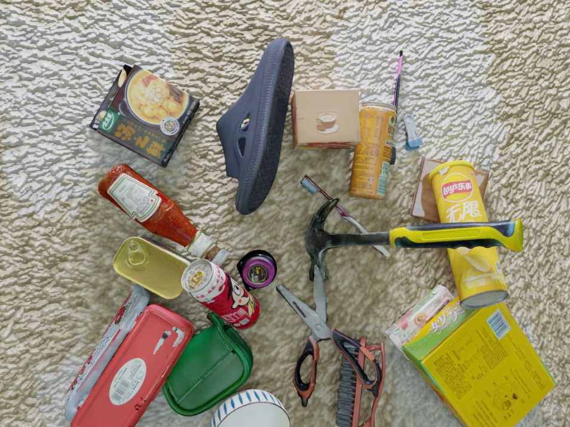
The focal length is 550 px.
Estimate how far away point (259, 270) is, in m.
0.81
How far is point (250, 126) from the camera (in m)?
0.77
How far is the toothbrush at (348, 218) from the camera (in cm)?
86.7
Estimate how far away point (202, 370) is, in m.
0.78
